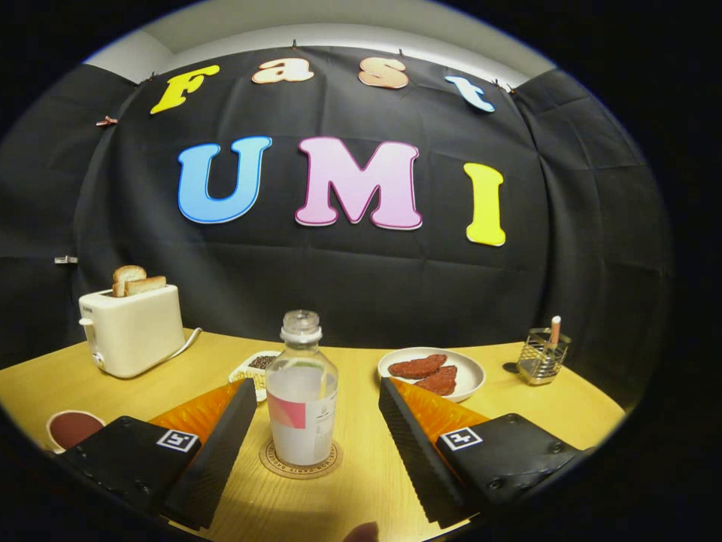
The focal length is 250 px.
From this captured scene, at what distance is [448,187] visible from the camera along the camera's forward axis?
0.67 meters

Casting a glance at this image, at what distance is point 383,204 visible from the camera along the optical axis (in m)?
0.65

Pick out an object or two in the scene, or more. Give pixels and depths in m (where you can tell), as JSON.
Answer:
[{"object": "coaster", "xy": [277, 465]}, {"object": "bottle", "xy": [301, 399], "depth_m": 0.143}, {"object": "cup", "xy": [73, 429]}, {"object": "table", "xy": [360, 489]}]

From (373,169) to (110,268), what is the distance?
3.419ft

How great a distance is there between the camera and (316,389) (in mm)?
147

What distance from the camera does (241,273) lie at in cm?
63.6

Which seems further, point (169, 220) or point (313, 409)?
point (169, 220)

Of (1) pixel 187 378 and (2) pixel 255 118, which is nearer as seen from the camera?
(1) pixel 187 378

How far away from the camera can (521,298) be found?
2.399 ft

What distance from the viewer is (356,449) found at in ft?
0.65

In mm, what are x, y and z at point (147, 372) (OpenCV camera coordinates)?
(-401, 225, 301)

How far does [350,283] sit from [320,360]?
503mm

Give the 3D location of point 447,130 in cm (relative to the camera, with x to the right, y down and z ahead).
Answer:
(31.1, -53.5, 66.5)

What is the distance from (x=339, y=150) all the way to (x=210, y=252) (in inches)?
20.09

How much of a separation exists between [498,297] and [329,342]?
559 millimetres

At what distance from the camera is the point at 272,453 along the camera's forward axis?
0.569 feet

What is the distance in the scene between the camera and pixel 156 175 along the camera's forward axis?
574 millimetres

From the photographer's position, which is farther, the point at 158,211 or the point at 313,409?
the point at 158,211
